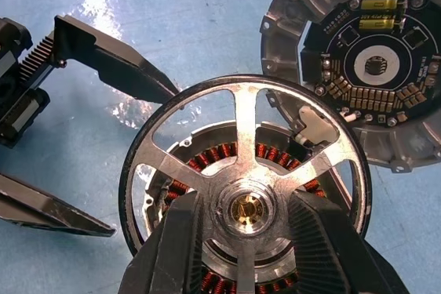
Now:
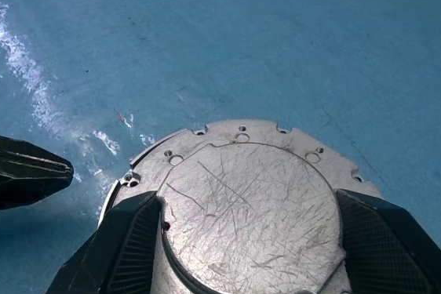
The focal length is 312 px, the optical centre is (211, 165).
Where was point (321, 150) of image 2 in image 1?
moved
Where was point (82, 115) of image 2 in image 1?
hidden
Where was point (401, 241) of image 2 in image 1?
on the gripper
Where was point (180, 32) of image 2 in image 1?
[246, 21]
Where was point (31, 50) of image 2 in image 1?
[119, 14]
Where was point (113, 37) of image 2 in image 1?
[187, 14]
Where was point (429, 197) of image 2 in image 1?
[423, 217]
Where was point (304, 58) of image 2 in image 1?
hidden
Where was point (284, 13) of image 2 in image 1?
hidden
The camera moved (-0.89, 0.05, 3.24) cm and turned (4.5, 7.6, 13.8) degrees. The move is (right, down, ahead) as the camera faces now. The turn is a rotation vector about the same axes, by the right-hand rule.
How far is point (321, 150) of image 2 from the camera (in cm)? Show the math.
In image 1: it moved, so can't triangulate
Estimated depth ≈ 11.4 cm
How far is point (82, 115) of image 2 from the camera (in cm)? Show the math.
In image 1: hidden, so can't triangulate
Estimated depth ≈ 17.8 cm
